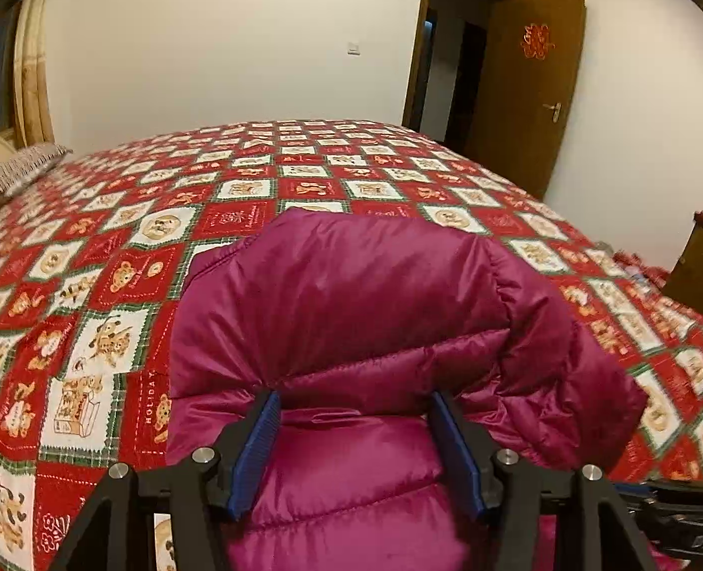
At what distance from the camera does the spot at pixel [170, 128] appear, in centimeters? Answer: 156.9 cm
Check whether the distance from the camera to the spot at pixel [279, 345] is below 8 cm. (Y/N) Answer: N
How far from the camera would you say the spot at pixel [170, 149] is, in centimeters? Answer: 70.3 cm
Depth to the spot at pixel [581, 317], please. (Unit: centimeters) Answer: 26.4 cm
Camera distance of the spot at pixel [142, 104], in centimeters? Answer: 137.6 cm
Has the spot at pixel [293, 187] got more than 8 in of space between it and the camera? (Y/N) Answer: Y
